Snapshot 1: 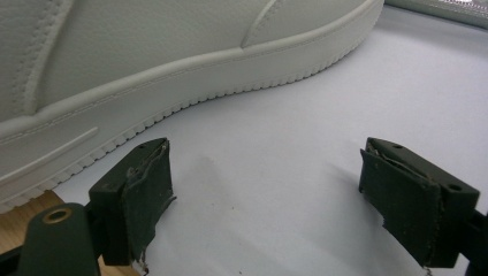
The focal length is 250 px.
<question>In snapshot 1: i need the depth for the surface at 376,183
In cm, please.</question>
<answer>Seen from the camera, the surface at 376,183 lies at a depth of 7.9 cm.</answer>
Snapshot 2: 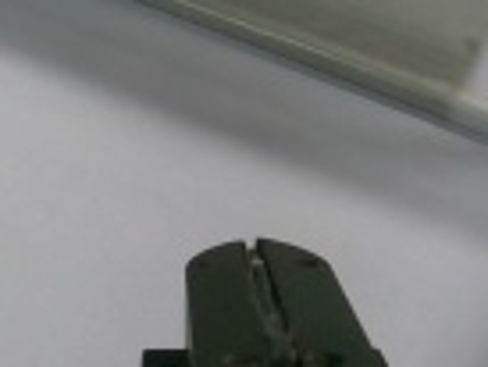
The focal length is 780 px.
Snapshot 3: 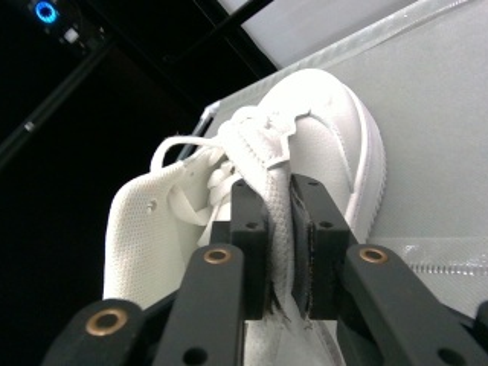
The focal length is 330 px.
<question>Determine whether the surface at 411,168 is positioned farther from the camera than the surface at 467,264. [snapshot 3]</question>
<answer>yes</answer>
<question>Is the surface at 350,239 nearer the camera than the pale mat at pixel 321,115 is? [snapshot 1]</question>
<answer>yes</answer>
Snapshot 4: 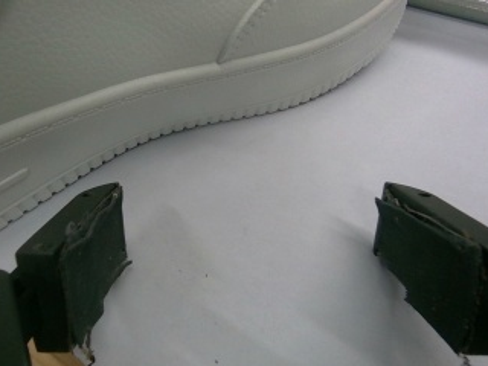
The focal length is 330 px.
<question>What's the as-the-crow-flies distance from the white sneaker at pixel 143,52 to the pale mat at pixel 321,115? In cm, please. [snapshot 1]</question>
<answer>Going straight from the white sneaker at pixel 143,52 to the pale mat at pixel 321,115 covers 8.8 cm.</answer>
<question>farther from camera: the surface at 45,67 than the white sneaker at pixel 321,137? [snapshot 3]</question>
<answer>yes</answer>
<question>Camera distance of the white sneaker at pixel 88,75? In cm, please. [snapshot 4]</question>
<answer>The z-distance from the camera to the white sneaker at pixel 88,75 is 9.1 cm.</answer>
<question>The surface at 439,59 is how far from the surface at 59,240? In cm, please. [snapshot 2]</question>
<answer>The real-world distance between the surface at 59,240 and the surface at 439,59 is approximately 14.4 cm.</answer>
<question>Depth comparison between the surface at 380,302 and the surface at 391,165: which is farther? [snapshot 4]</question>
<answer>Between the surface at 391,165 and the surface at 380,302, the one that lies farther from the camera is the surface at 391,165.</answer>
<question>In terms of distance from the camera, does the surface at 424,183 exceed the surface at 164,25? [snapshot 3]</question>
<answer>no</answer>
